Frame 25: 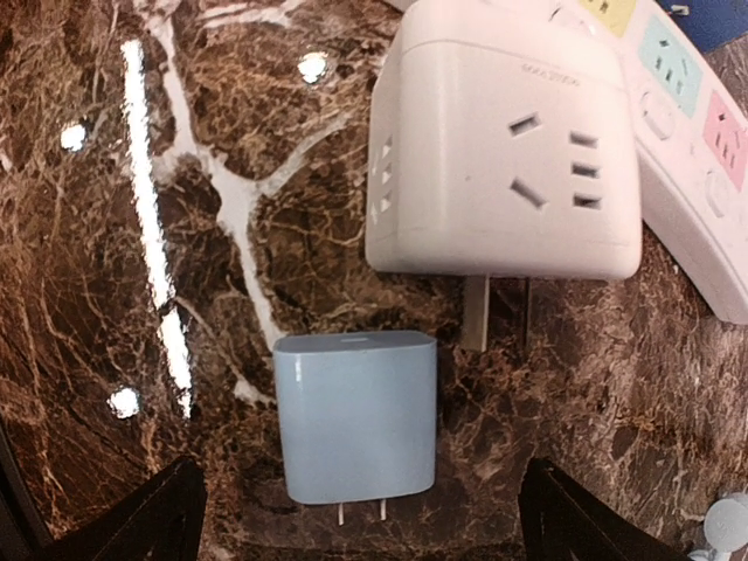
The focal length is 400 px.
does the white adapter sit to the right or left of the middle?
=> Right
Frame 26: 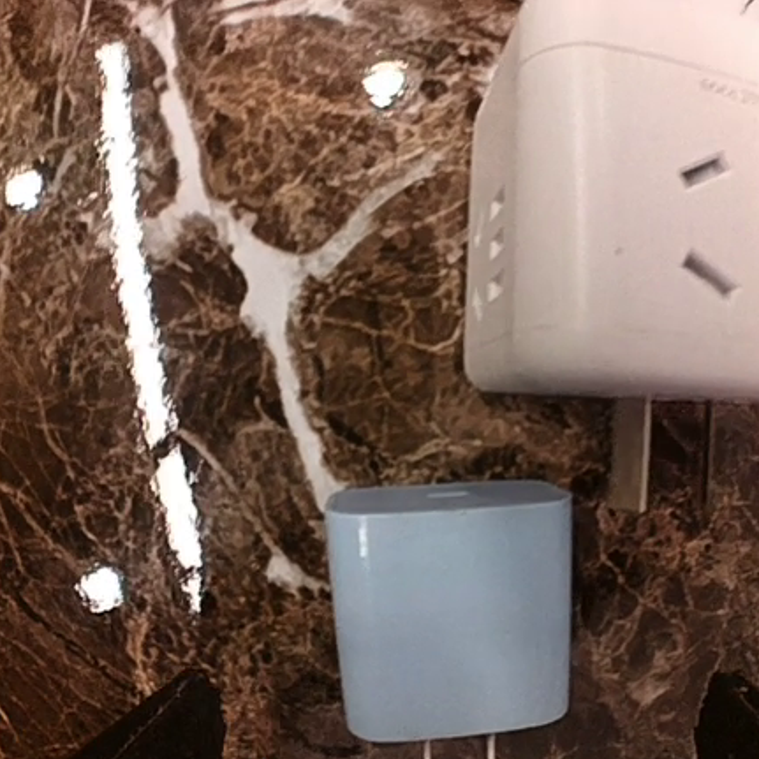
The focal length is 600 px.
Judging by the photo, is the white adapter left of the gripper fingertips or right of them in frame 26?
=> Right
